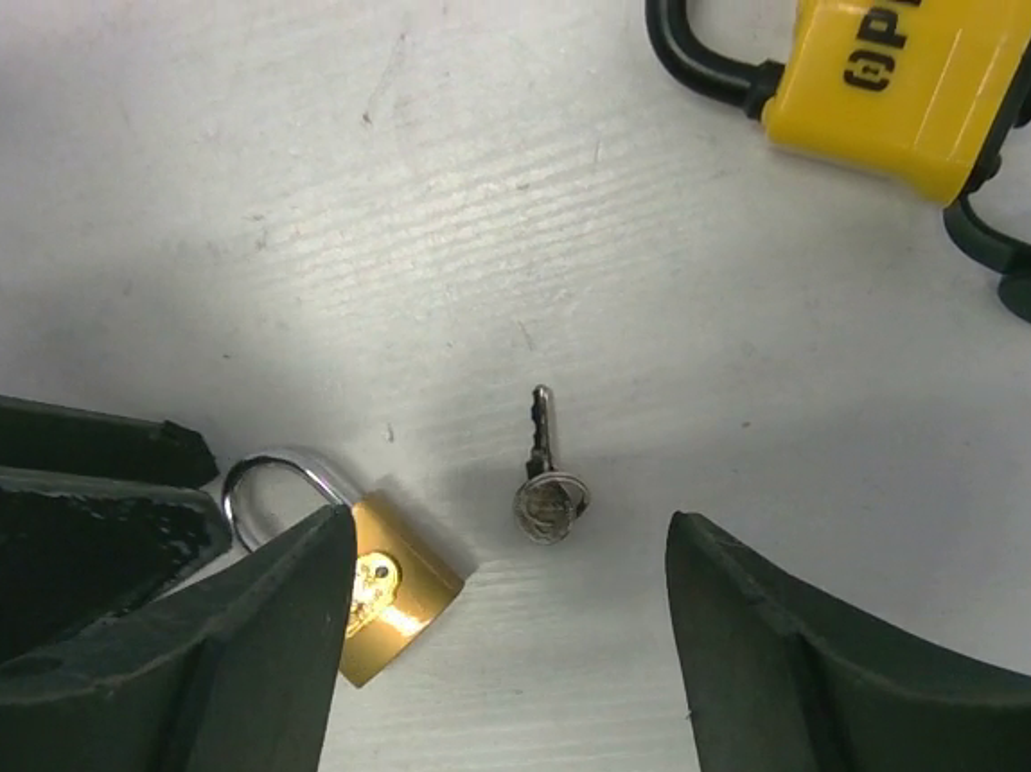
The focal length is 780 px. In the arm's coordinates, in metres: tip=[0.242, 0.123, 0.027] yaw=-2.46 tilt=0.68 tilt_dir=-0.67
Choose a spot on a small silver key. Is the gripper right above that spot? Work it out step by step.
Small silver key: at (554, 498)
Going straight down, the gripper lands at: (530, 487)
Gap right in the picture ≈ 0.005 m
Gap up in the picture ≈ -0.003 m
Picture right, in the arm's axes = (cos(yaw), sin(yaw)) = (cos(-2.46), sin(-2.46)) = (-0.777, -0.630)
Picture up, in the arm's axes = (-sin(yaw), cos(yaw)) = (0.630, -0.777)
Move = gap right * picture right + gap up * picture up = 0.005 * (-0.777, -0.630) + (-0.003) * (0.630, -0.777) = (-0.006, -0.001) m
Target = tip + move = (0.242, 0.123) + (-0.006, -0.001) = (0.236, 0.122) m
Length of the move = sqrt((-0.006)^2 + (-0.001)^2) = 0.006 m
Lined up (within 0.02 m)? 0.006 < 0.02, so yes
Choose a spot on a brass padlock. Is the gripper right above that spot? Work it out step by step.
Brass padlock: at (405, 579)
Going straight down, the gripper lands at: (530, 487)
Gap right in the picture ≈ -0.027 m
Gap up in the picture ≈ -0.021 m
Picture right, in the arm's axes = (cos(yaw), sin(yaw)) = (cos(-2.46), sin(-2.46)) = (-0.777, -0.630)
Picture up, in the arm's axes = (-sin(yaw), cos(yaw)) = (0.630, -0.777)
Move = gap right * picture right + gap up * picture up = -0.027 * (-0.777, -0.630) + (-0.021) * (0.630, -0.777) = (0.008, 0.033) m
Target = tip + move = (0.242, 0.123) + (0.008, 0.033) = (0.250, 0.156) m
Length of the move = sqrt(0.008^2 + 0.033^2) = 0.034 m
Lined up (within 0.02 m)? 0.034 >= 0.02, so no
